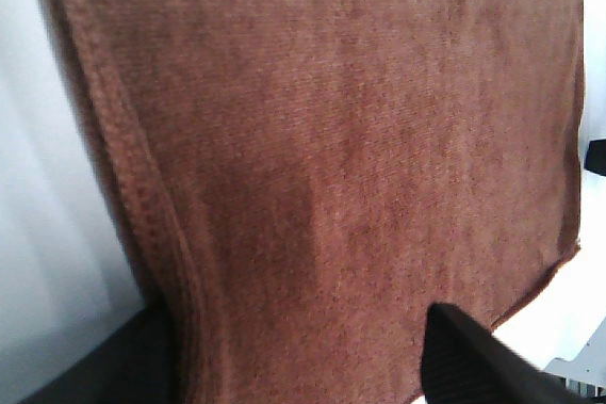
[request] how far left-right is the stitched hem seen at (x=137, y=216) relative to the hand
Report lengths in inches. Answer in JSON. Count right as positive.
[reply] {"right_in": -1.2}
